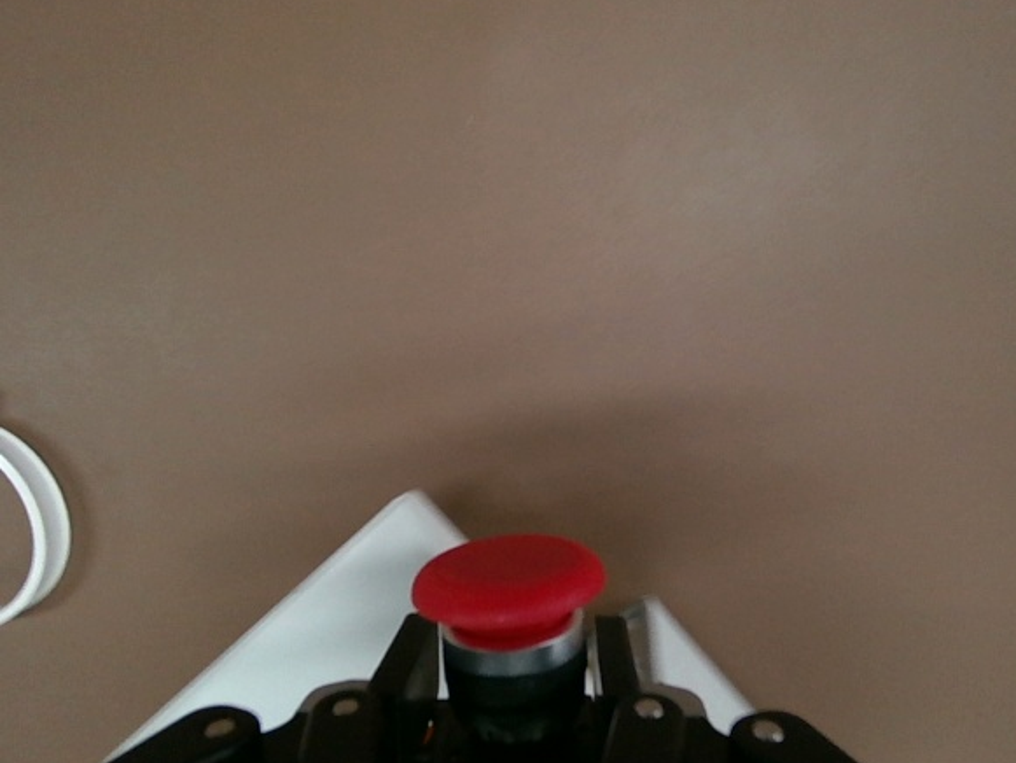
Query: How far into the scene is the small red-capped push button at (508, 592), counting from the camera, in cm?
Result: approximately 13.1 centimetres
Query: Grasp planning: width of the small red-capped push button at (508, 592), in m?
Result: approximately 0.038 metres
